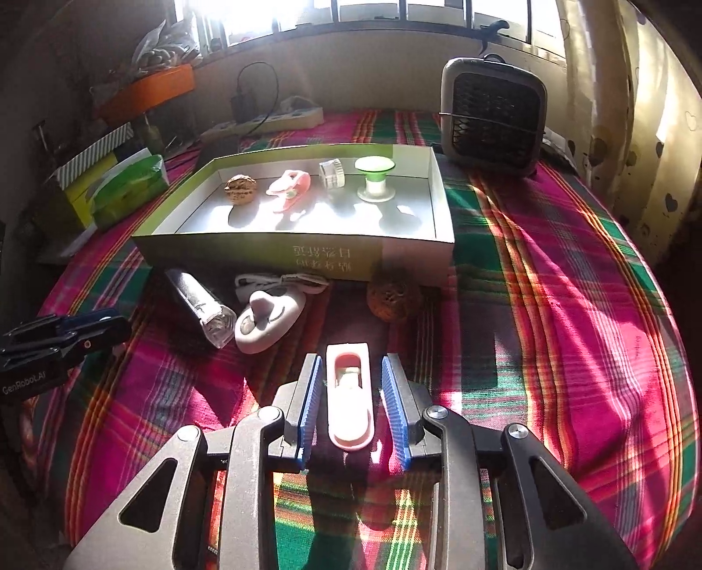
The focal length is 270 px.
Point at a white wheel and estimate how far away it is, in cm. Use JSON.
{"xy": [332, 173], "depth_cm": 22.0}
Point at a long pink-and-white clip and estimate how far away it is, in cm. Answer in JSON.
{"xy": [350, 394], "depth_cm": 11.0}
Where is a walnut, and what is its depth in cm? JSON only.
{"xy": [240, 188], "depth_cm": 22.4}
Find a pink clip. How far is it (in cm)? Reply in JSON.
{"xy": [290, 188], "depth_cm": 21.5}
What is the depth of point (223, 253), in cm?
16.1
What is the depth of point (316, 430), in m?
0.110
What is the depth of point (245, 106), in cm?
39.9
